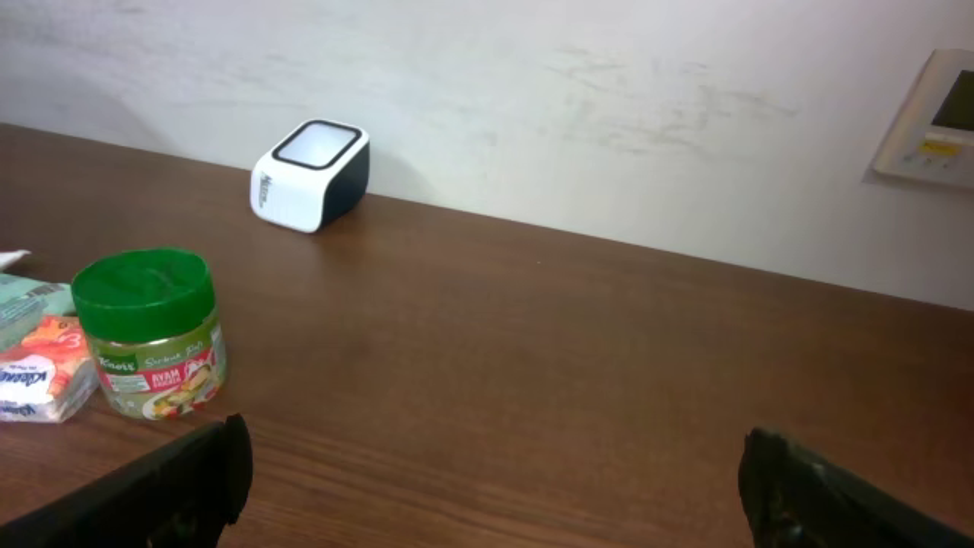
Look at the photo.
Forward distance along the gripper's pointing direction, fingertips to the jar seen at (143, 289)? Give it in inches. Counting only the direction the gripper points, the jar is ahead of the jaw tips by 6.5 inches.
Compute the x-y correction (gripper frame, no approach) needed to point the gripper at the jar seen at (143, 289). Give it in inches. Aligning the claw with the jar seen at (143, 289) in the tool frame takes 7.3 inches left and 1.9 inches down.
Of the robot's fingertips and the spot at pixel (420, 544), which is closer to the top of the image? The robot's fingertips are nearer the top of the image than the spot at pixel (420, 544).
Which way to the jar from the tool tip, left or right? The jar lies to the gripper's left.
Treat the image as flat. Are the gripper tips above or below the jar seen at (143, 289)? The gripper tips appear below the jar seen at (143, 289) in the image.
